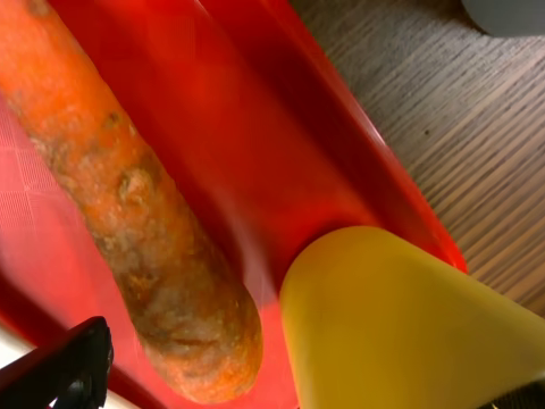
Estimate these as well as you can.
Input: Is it the case that the surface at (311, 249) is closer to the camera than the surface at (317, 342)? (yes/no)
Output: no
Input: Depth estimate for the surface at (173, 222), please. Give it in m. Roughly is fine.
Output: 0.09
Input: How far away does the surface at (283, 177) sit from the point where this was shot, in m? Roughly is fine.
Output: 0.12
Input: Find the depth of the surface at (542, 170). Give it in m. Roughly is fine.
Output: 0.16
Input: What's the depth to the surface at (148, 382), in m? Roughly is fine.
Output: 0.15
Input: I need the actual distance from the surface at (311, 249) to the surface at (148, 382), not the on-screen one. Give it in m. Roughly is fine.
Output: 0.09
